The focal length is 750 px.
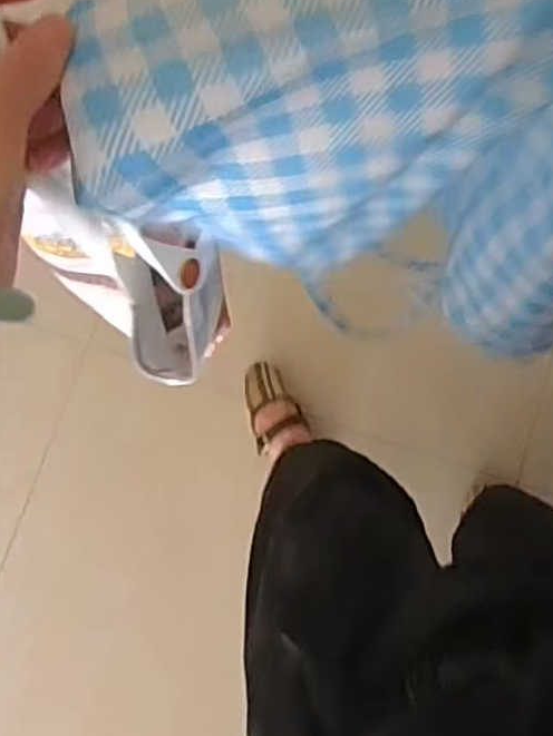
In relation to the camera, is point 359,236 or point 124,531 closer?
point 359,236

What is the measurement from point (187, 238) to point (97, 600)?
38.84 inches

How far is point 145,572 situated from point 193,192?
112.5 cm

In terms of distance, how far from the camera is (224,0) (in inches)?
10.93

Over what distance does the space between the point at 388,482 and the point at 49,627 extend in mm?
597

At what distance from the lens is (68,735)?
4.269 ft

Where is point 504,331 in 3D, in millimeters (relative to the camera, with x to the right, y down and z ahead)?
(157, -25, 501)

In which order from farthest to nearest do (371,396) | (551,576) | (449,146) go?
(371,396) > (551,576) > (449,146)

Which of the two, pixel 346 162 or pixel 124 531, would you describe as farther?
pixel 124 531

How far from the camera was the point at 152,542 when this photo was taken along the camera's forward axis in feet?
4.637

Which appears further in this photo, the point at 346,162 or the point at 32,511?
the point at 32,511

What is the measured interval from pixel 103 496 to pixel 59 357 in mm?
252

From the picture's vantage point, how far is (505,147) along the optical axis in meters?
0.424

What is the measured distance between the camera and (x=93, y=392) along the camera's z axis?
142.5 cm

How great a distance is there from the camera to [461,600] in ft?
1.541

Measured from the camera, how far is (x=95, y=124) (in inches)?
11.40

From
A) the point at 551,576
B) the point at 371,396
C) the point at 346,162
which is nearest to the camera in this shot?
the point at 346,162

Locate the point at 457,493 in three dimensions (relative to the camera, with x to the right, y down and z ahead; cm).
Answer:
(32.5, 21.8, 134.7)

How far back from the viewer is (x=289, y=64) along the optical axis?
27.4cm

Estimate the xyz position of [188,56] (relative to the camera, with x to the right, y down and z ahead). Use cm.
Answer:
(-3.3, -11.8, 27.7)

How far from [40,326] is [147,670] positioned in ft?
1.930

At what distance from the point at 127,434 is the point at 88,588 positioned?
252 millimetres

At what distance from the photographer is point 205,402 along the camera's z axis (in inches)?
56.32
